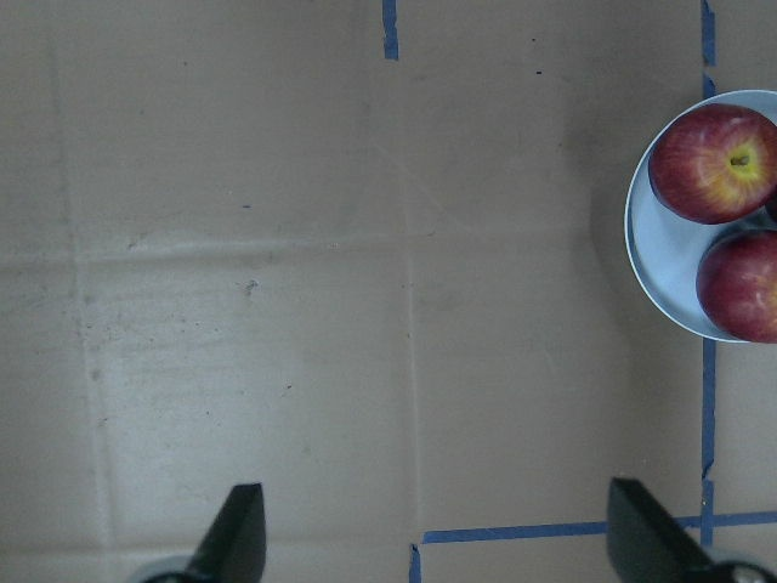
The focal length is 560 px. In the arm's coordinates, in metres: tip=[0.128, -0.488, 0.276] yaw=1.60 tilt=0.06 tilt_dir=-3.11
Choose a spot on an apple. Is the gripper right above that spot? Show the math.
Apple: pixel (713, 160)
Going straight down, the gripper lands at: (408, 354)
Offset right in the picture ~ 0.191 m
Offset up in the picture ~ 0.131 m
Picture right, in the arm's axes = (cos(yaw), sin(yaw)) = (cos(1.60), sin(1.60)) = (-0.029, 1.000)
Picture up, in the arm's axes = (-sin(yaw), cos(yaw)) = (-1.000, -0.029)
Move = offset right * picture right + offset up * picture up = 0.191 * (-0.029, 1.000) + 0.131 * (-1.000, -0.029) = (-0.137, 0.187) m
Target = tip + move = (0.128, -0.488) + (-0.137, 0.187) = (-0.009, -0.301) m
Length of the move = sqrt((-0.137)**2 + 0.187**2) = 0.232 m
Lined up (within 0.02 m)? 0.232 >= 0.02, so no
